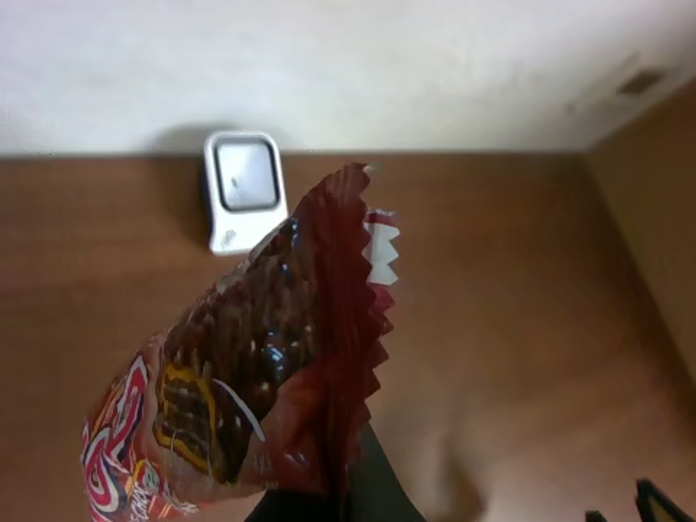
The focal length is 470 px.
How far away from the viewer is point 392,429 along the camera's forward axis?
58.8cm

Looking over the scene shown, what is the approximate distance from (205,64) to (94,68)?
10.1 cm

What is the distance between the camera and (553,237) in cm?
89.8

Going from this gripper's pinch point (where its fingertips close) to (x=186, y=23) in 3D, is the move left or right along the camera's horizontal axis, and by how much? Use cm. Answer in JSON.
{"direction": "left", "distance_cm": 14.2}

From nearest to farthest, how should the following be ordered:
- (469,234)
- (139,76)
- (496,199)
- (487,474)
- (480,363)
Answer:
(139,76) < (487,474) < (480,363) < (469,234) < (496,199)

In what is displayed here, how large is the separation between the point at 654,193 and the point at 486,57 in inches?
22.52

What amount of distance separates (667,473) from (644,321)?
280 mm

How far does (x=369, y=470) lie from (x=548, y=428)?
2.436 ft

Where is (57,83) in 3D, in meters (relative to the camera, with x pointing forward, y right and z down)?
(0.435, -0.274, -0.167)

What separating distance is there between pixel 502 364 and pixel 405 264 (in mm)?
213

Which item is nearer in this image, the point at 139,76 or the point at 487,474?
the point at 139,76

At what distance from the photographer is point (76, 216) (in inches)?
19.99

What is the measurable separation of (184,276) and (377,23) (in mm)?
347

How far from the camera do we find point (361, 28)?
48.9cm

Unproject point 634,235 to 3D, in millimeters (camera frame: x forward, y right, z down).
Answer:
(991, 600, -53)

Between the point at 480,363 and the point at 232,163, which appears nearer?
the point at 232,163

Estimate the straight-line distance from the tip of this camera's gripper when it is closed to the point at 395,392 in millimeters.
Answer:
537

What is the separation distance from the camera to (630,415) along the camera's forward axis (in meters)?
0.809

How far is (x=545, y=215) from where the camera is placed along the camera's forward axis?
912 mm

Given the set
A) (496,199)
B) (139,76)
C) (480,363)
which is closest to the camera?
(139,76)

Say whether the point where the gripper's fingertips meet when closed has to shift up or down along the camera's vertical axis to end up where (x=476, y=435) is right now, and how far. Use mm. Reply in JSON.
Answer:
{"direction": "down", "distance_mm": 205}

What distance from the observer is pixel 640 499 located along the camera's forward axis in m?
0.514

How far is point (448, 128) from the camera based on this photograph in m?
0.758

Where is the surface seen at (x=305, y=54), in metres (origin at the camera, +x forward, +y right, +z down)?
(0.501, -0.046, -0.220)

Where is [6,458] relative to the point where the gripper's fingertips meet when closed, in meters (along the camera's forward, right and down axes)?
(0.309, -0.298, 0.140)

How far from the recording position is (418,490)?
57.3 centimetres

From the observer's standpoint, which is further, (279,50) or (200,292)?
(200,292)
